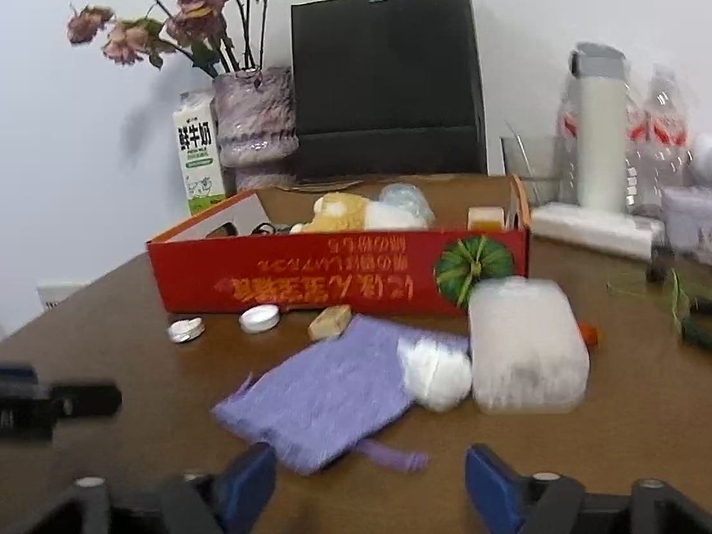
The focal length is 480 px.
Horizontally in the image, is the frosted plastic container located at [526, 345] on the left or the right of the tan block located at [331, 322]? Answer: Right
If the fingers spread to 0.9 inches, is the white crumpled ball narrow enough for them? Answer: No
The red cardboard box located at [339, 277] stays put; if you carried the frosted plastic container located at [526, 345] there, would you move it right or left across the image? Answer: Left
